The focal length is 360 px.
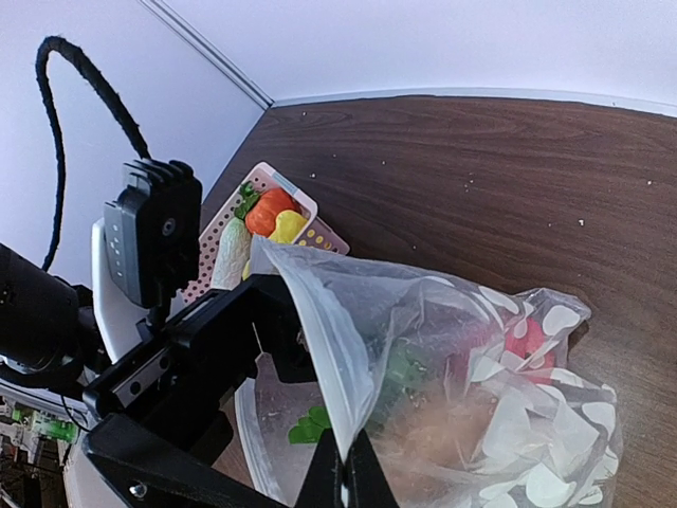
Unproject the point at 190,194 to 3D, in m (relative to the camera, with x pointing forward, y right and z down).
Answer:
(0.126, -0.057, -0.022)

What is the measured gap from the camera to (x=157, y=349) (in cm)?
14.2

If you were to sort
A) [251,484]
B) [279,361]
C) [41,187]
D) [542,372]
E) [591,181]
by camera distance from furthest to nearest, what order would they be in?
[41,187], [251,484], [591,181], [542,372], [279,361]

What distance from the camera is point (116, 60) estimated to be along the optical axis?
629 mm

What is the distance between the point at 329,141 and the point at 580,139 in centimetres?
40.4

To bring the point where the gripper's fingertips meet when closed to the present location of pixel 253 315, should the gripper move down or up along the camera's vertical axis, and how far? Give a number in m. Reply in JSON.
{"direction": "up", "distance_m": 0.020}

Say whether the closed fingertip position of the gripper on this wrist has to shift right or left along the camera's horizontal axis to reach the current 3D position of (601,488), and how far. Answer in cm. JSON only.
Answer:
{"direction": "right", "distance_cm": 18.5}

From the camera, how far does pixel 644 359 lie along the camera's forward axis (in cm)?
20.3

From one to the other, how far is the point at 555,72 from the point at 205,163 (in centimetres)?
79.5

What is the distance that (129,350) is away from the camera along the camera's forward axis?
13.8 centimetres

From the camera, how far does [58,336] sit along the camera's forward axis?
0.145 meters

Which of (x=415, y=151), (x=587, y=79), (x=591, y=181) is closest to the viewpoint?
(x=591, y=181)

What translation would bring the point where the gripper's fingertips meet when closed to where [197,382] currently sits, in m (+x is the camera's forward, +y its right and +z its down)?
(0.060, -0.071, 0.007)

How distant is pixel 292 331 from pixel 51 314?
0.132 metres

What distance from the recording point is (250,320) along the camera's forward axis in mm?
187

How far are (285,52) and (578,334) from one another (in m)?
0.686

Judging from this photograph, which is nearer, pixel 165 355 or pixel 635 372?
pixel 165 355

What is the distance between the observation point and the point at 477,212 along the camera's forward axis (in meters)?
0.363

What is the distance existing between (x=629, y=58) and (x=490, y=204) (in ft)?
0.782

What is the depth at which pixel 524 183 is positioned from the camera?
34.3 centimetres

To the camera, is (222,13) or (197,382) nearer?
(197,382)

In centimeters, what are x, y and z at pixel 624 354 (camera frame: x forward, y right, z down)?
(21.6, 22.3, 8.1)

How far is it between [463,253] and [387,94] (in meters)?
0.345

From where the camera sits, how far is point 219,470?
0.407 m

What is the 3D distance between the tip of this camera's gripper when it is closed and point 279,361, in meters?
0.111

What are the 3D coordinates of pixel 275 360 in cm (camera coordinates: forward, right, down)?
(19.7, -3.9, 6.2)

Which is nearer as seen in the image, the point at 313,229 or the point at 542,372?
the point at 542,372
